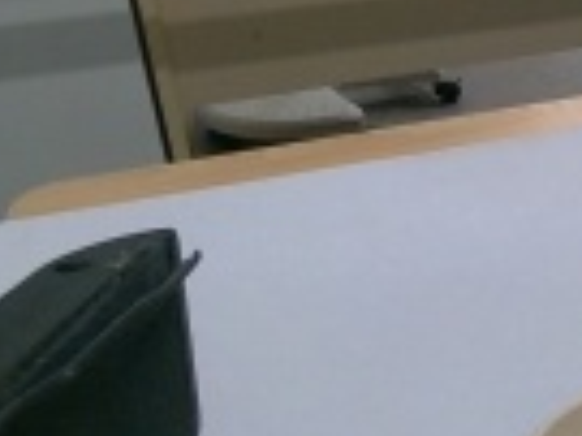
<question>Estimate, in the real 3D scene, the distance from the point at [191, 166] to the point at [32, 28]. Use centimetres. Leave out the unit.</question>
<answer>91.6</answer>
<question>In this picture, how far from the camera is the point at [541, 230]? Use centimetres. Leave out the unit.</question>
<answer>38.1</answer>
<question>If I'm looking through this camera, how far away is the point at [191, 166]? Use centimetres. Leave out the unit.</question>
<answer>52.1</answer>
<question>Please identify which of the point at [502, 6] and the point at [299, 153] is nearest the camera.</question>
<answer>point at [299, 153]</answer>
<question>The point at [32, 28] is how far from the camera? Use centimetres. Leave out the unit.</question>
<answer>136.3</answer>
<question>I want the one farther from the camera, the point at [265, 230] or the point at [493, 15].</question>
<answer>point at [493, 15]</answer>
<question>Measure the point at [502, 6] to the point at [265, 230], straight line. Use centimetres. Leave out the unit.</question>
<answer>112.9</answer>
